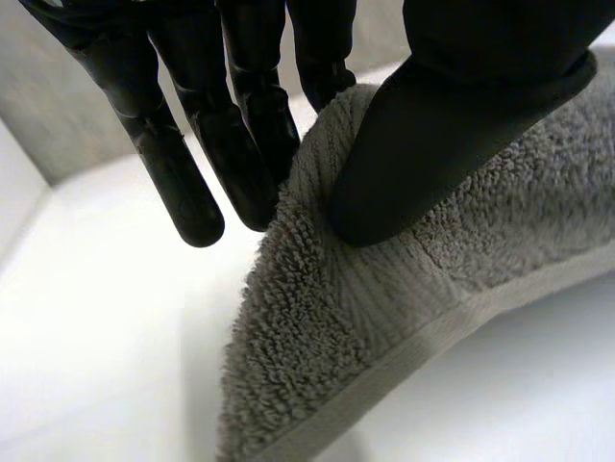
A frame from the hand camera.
- closest between the spot at x=175, y=243 and the spot at x=361, y=24: the spot at x=175, y=243
- the spot at x=144, y=192 distance from viewpoint: 53.8 centimetres
- nearer item, the spot at x=55, y=266 vs the spot at x=44, y=131: the spot at x=55, y=266
- the spot at x=61, y=152 z distance from camera: 64.4 centimetres
